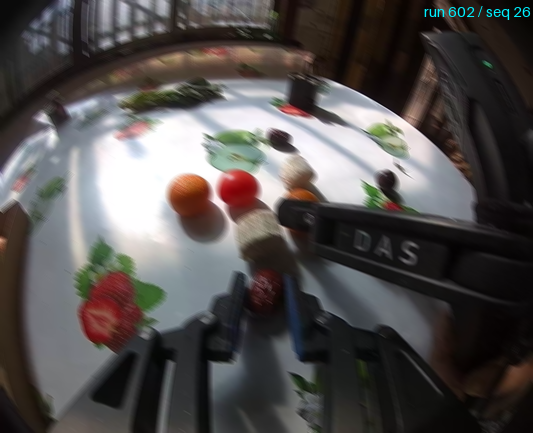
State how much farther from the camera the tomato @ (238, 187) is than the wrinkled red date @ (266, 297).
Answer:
3.9 centimeters.
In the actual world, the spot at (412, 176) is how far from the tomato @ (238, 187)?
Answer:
25.7 centimeters.
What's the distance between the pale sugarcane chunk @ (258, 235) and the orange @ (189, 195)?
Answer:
6.1 centimeters.
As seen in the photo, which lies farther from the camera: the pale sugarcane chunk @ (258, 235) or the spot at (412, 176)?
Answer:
The spot at (412, 176).
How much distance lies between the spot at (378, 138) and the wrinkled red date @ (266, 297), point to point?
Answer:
32.9 centimeters.
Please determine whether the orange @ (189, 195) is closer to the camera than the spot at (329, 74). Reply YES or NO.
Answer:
YES.
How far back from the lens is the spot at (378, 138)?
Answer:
29.5 centimeters.
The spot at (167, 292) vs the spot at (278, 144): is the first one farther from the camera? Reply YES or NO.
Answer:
NO.
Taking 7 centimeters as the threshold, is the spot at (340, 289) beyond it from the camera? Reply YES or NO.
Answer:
YES.
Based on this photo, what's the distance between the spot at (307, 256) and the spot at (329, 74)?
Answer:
148.8 centimeters.
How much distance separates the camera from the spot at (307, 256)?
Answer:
14.7 centimeters.
